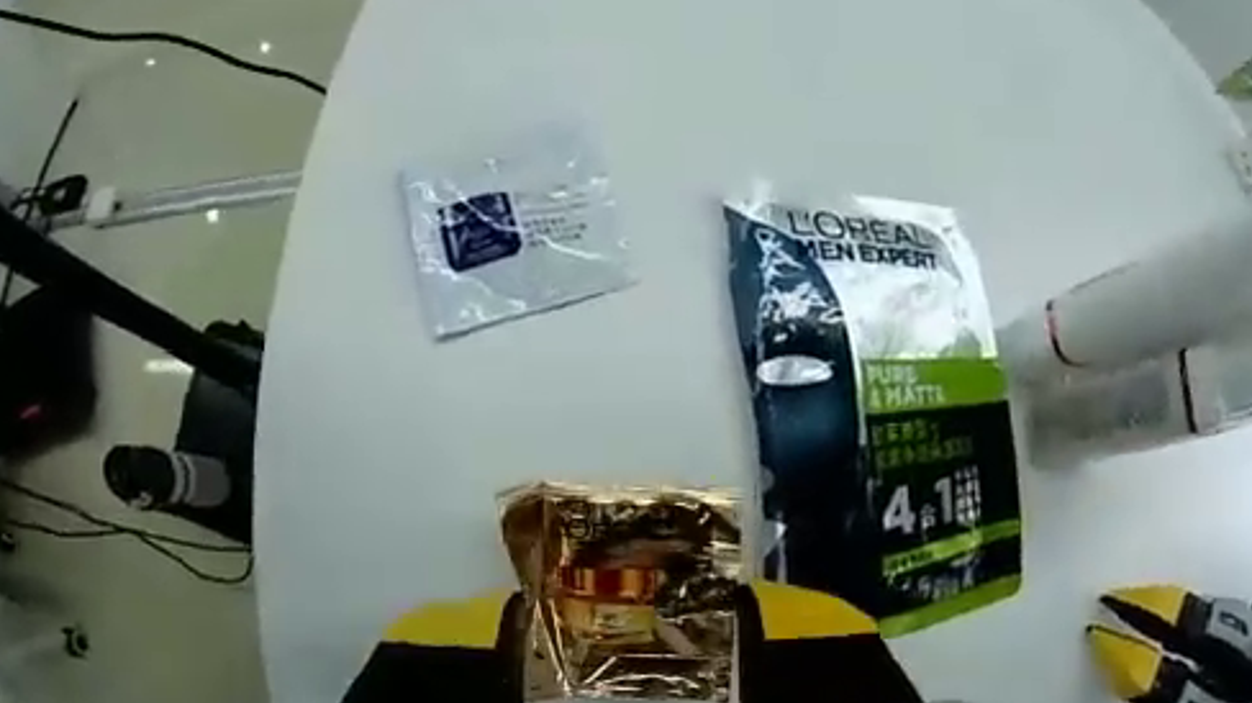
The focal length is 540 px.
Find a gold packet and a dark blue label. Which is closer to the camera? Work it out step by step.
Gold packet: pixel (629, 568), depth ≈ 10.5 cm
Dark blue label: pixel (475, 227), depth ≈ 15.6 cm
Comparison: 10.5 < 15.6
Answer: gold packet
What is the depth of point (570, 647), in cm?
10.1
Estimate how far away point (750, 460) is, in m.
0.151
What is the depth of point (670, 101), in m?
0.181
